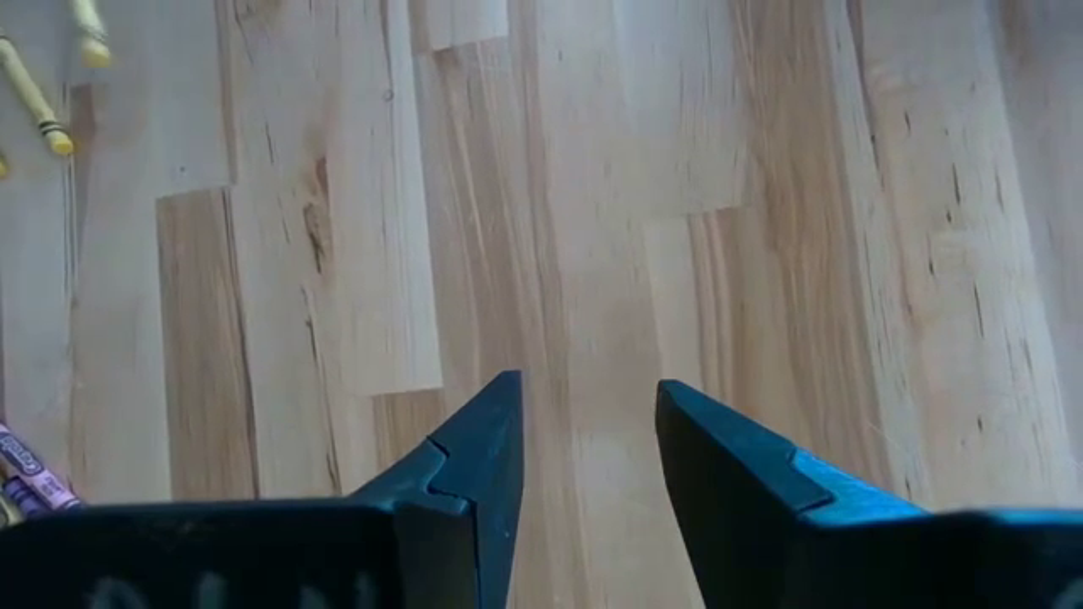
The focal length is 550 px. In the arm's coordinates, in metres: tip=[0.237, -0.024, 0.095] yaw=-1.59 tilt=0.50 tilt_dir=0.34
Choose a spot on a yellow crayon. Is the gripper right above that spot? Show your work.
Yellow crayon: at (51, 127)
Going straight down, the gripper lands at: (631, 381)
Error right in the image ≈ -0.280 m
Error up in the image ≈ 0.120 m
Image right, in the arm's axes = (cos(yaw), sin(yaw)) = (cos(-1.59), sin(-1.59)) = (-0.019, -1.000)
Image up, in the arm's axes = (-sin(yaw), cos(yaw)) = (1.000, -0.019)
Move = error right · image right + error up · image up = -0.280 · (-0.019, -1.000) + 0.120 · (1.000, -0.019) = (0.125, 0.278) m
Target = tip + move = (0.237, -0.024) + (0.125, 0.278) = (0.362, 0.254) m
Length of the move = √(0.125² + 0.278²) = 0.305 m
Lined up (within 0.02 m)? 0.305 ≥ 0.02, so no
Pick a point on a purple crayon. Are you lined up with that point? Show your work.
Purple crayon: at (17, 489)
Going straight down, the gripper lands at: (631, 381)
Error right in the image ≈ -0.276 m
Error up in the image ≈ -0.052 m
Image right, in the arm's axes = (cos(yaw), sin(yaw)) = (cos(-1.59), sin(-1.59)) = (-0.019, -1.000)
Image up, in the arm's axes = (-sin(yaw), cos(yaw)) = (1.000, -0.019)
Move = error right · image right + error up · image up = -0.276 · (-0.019, -1.000) + (-0.052) · (1.000, -0.019) = (-0.047, 0.277) m
Target = tip + move = (0.237, -0.024) + (-0.047, 0.277) = (0.190, 0.253) m
Length of the move = √((-0.047)² + 0.277²) = 0.281 m
Lined up (within 0.02 m)? 0.281 ≥ 0.02, so no
